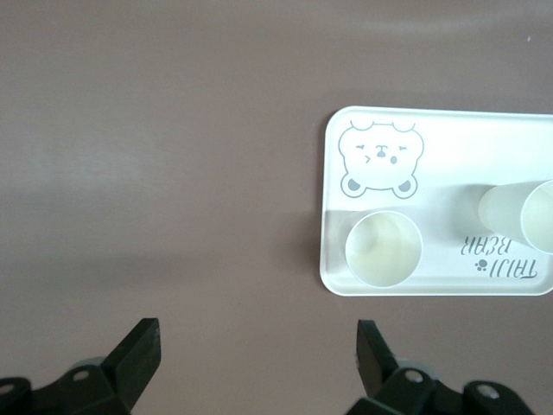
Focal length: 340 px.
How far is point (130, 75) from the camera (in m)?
0.370
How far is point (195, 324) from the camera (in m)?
0.405
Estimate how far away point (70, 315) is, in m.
0.395
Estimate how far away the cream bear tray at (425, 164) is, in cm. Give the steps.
True size ≈ 22.3 cm
Opposite edges: (436, 111), (436, 294)
Size in pixels = 294 − 111 = 183 px
Depth = focal length × true size ÷ size in pixels = 340 × 22.3 ÷ 183 = 41.4 cm
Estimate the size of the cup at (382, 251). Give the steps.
True size ≈ 8.0 cm
Opposite edges: (366, 283), (401, 214)
Size in pixels = √((401 − 366)² + (283 − 214)²) = 77 px
